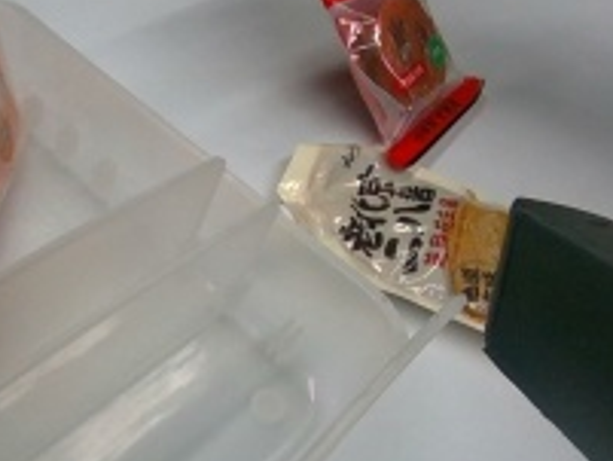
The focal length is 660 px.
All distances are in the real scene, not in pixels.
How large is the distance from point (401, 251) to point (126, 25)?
0.665 feet

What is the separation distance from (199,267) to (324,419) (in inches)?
3.04

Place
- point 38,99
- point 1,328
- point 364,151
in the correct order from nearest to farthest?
point 1,328 < point 38,99 < point 364,151

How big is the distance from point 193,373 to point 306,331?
0.140ft

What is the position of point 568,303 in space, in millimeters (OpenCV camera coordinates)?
(32, 9, 90)

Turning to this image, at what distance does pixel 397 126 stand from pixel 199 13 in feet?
0.471

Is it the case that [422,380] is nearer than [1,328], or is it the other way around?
[1,328]

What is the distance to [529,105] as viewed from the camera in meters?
0.423

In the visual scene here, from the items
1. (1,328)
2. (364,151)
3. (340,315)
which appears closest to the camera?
(1,328)

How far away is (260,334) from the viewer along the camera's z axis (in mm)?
248

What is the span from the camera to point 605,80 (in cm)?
47.0

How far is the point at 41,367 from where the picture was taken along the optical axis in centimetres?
19.4

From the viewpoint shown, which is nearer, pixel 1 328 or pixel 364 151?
pixel 1 328

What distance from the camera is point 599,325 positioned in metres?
0.086

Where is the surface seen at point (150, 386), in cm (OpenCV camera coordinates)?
(-5.4, 5.4, 22.3)

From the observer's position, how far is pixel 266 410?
0.763 feet

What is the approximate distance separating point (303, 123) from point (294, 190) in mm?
64

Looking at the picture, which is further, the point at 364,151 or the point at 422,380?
the point at 364,151

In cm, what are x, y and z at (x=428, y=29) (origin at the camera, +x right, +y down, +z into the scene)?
(5.9, -10.2, 35.9)

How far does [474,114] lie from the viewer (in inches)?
15.75

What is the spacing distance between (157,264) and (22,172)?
92mm

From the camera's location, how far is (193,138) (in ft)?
1.045

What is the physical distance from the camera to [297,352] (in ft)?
0.791
